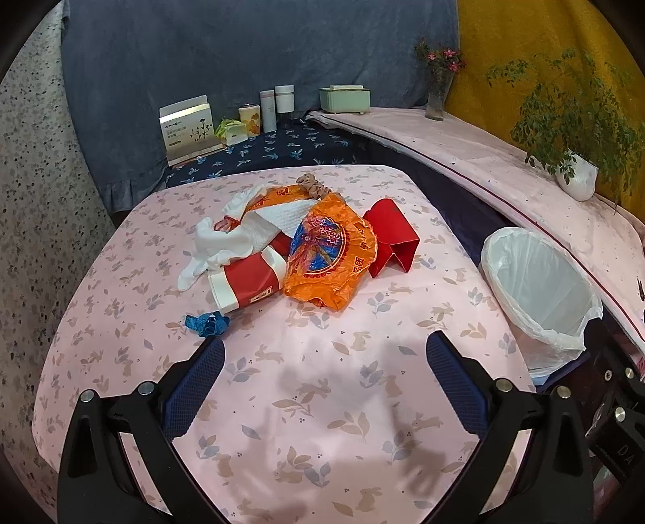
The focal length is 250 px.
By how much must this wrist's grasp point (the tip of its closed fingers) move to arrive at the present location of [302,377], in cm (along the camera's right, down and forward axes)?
(-1.9, 7.1, 8.0)

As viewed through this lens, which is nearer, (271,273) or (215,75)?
(271,273)

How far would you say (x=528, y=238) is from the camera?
0.35m

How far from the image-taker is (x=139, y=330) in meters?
0.24

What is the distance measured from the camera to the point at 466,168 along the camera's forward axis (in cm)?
47.4

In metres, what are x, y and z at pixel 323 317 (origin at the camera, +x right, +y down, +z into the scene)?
(0.001, 0.060, 0.259)

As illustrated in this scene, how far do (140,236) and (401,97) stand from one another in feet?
4.33

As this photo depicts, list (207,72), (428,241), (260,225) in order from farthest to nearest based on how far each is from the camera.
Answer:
(207,72) > (428,241) > (260,225)

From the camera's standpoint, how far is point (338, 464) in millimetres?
150

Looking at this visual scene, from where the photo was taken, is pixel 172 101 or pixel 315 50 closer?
pixel 172 101

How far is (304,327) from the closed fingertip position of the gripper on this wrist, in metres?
0.12

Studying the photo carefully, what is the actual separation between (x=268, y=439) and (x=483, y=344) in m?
0.23

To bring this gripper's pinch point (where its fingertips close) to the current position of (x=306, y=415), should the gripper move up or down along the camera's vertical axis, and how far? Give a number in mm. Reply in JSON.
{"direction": "down", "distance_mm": 97}

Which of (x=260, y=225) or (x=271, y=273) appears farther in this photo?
(x=260, y=225)

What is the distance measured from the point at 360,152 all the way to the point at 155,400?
93.6 centimetres

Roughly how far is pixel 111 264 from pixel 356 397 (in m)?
0.46

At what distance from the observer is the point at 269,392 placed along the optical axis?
0.653 ft

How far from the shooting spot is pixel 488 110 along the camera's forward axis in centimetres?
82.7

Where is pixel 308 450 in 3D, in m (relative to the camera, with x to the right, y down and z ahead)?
(-0.012, 0.154, 0.159)

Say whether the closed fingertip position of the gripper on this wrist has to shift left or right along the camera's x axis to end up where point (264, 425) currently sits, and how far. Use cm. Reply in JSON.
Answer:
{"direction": "left", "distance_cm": 5.0}

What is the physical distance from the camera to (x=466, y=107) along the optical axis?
0.93 metres

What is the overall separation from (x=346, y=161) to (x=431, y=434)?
864 millimetres

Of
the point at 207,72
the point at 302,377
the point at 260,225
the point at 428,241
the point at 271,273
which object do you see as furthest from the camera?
the point at 207,72

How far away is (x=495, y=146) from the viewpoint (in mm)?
714

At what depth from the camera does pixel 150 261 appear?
33.4cm

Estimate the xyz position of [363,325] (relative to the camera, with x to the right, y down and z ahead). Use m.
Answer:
(0.042, 0.067, 0.250)

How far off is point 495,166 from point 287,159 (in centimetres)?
62.3
